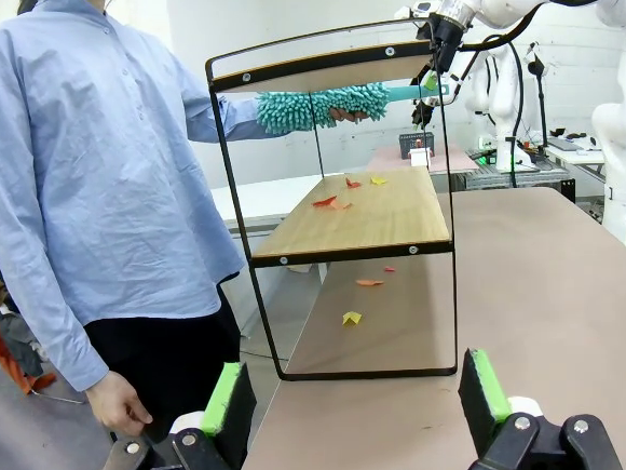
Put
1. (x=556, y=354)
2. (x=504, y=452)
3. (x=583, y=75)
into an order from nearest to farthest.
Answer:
(x=504, y=452), (x=556, y=354), (x=583, y=75)

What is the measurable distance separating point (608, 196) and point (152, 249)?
1052 millimetres

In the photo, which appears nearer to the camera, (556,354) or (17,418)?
(556,354)

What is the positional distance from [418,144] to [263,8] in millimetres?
2095

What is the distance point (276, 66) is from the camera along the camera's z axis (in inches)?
12.74

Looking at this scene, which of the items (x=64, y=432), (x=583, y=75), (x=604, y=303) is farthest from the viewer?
(x=583, y=75)

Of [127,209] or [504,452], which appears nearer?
[504,452]

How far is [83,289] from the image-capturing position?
488mm

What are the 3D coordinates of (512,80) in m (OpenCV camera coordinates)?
(0.980, -0.791, 1.670)

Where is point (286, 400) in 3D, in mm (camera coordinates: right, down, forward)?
(-31, 183, 405)

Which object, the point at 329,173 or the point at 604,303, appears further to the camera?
the point at 329,173

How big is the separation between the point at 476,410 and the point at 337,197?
1.539ft

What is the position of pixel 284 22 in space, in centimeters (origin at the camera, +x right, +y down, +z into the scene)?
(-27.9, -194.9, 320.4)

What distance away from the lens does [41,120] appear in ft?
1.371

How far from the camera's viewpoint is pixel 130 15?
172.2 cm

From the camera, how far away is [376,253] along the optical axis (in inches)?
14.26

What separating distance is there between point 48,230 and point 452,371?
1.794 feet

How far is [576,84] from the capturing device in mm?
2914

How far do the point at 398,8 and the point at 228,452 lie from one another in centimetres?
366.4

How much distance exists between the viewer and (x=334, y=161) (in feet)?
11.919

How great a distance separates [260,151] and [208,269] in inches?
90.90

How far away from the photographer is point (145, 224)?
0.541 m

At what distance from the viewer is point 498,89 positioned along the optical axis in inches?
68.43
